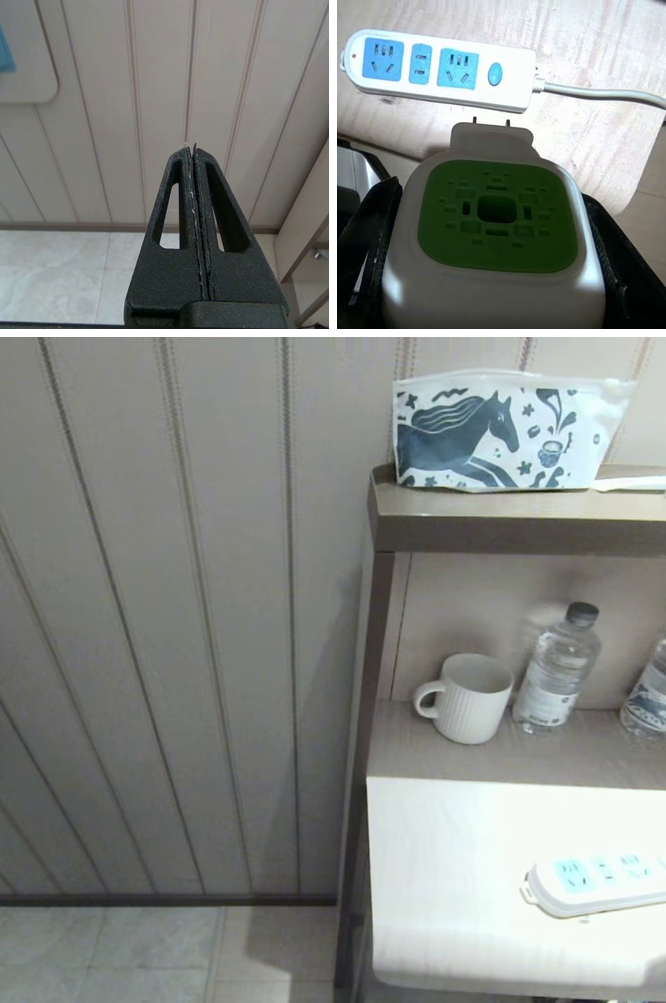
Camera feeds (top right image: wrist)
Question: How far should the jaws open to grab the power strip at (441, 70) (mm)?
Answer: 56

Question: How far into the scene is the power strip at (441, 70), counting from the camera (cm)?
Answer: 35.0

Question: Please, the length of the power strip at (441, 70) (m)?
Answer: 0.178

